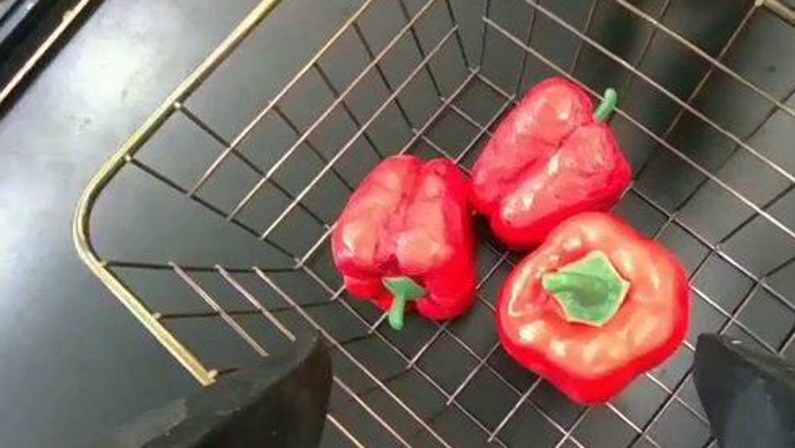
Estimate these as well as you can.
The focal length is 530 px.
Q1. Give me the in-plane correction for aiming the gripper at the green stem at (610, 98). A rough figure will do.
A1. right 57 mm, up 44 mm

Q2. How much must you move, and which ways, to put your fingers on the red bell pepper at (552, 168)? A rough figure will do.
A2. right 27 mm, up 15 mm, forward 140 mm

Q3. depth from camera for the green stem at (610, 98)
A rough figure will do.
A3. approx. 250 mm

